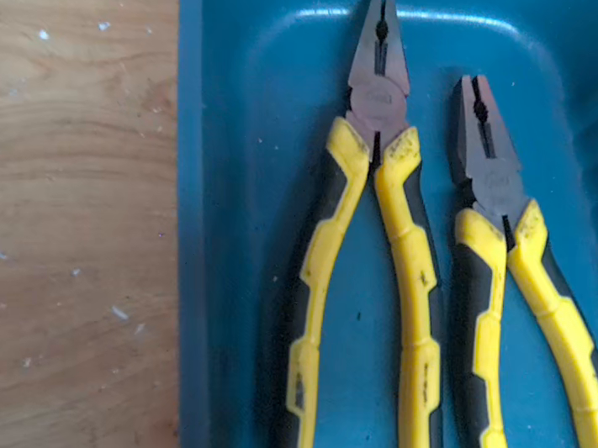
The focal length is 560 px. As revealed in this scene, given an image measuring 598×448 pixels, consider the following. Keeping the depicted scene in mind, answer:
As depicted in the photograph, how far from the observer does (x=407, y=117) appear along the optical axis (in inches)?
8.57

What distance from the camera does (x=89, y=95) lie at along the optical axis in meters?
0.212

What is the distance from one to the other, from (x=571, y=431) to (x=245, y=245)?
133 millimetres

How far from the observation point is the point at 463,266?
0.196 meters

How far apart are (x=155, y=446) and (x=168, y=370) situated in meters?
0.020

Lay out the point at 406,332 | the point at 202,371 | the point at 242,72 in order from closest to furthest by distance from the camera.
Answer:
the point at 202,371, the point at 406,332, the point at 242,72

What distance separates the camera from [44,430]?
0.619ft

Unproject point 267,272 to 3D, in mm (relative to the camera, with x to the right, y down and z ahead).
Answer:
(-8, 14, 200)

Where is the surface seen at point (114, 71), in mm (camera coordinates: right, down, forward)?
(-61, -51, 214)

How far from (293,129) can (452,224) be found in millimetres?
68

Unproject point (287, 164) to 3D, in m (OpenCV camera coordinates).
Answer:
(-0.003, -0.021, 0.209)

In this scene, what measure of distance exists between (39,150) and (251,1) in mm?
82

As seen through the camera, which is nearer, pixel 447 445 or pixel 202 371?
pixel 202 371

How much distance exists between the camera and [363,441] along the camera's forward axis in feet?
0.628

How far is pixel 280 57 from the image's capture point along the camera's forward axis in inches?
8.56

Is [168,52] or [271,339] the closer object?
[271,339]

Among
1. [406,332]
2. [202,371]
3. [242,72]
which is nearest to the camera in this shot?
[202,371]

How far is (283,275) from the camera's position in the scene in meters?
0.199

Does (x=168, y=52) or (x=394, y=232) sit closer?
(x=394, y=232)

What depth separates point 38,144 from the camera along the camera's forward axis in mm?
206

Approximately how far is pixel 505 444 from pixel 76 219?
0.504ft

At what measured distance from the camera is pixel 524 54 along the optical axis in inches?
8.98

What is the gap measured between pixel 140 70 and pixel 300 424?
0.126m
